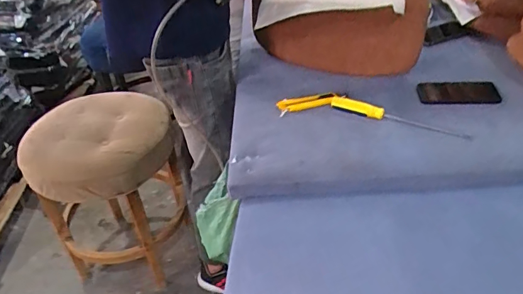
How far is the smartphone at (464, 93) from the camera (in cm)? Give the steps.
Edge pixels: (417, 93), (499, 93)
True span across the view ~ 17.7 cm
Span in the image = 499 - 417 = 82 px
Focal length ~ 450 px
Depth = focal length * true span / span in the image = 450 * 17.7 / 82 = 97.1 cm
